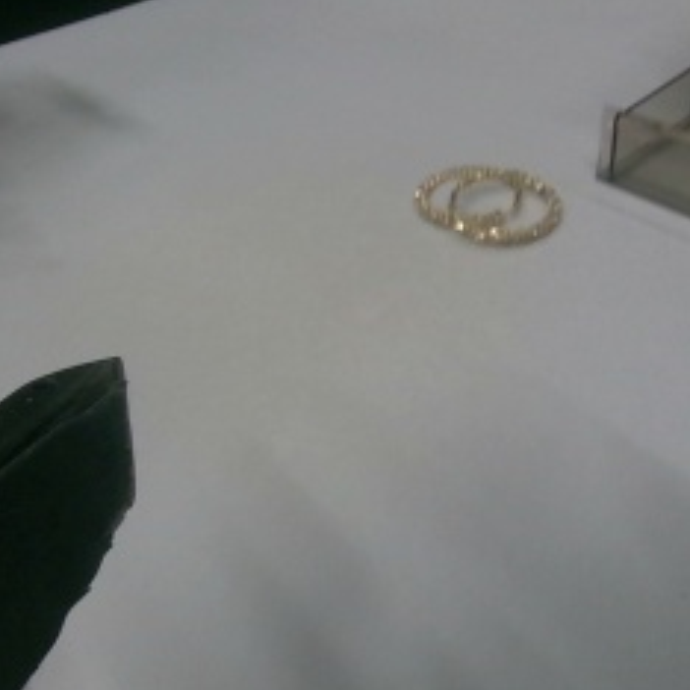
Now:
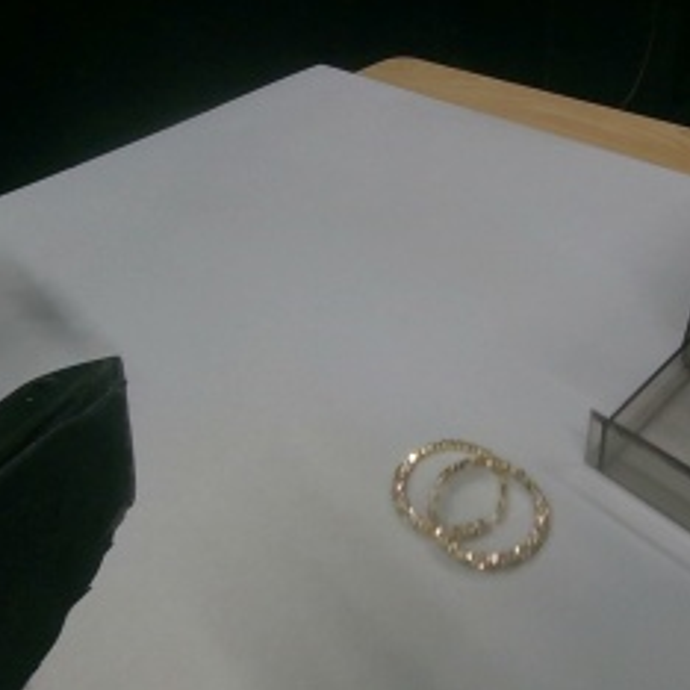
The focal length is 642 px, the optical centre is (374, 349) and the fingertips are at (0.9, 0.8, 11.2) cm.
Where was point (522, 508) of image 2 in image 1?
[536, 206]
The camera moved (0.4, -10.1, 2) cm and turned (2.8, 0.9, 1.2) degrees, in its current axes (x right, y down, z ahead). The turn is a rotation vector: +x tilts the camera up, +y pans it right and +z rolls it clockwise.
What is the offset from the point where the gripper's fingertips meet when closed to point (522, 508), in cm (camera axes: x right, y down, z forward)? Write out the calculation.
Match in image 1: (536, 206)
Lens distortion: small
With the camera's turn undone = (536, 206) rotated by (-2.8, -0.9, -1.2) degrees = (521, 236)
Parallax in y = 236 - 508 = -272 px
Pixels from centre = 236 - 349 = -113 px
Depth = (focal length × move down - pixels from centre × move ahead) / parallax = (642 × (-10.1) - (-113) × 2) / (-272) = (-6484.2 - (-226)) / (-272) = -6258.2 / (-272) = 23.0 cm
Right of the camera = (x - centre x) × depth / focal length = (522 - 374) × 23.0 / 642 = 5.3 cm
Down from the camera = (y - centre y) × depth / focal length = (508 - 349) × 23.0 / 642 = 5.7 cm
From the fingertips = (right, down, depth) - fingertips = (5.3, 5.7, 23.0) - (0.9, 0.8, 11.2) = (4.4, 4.9, 11.8) cm
Would closing now pinch that exact spot? no
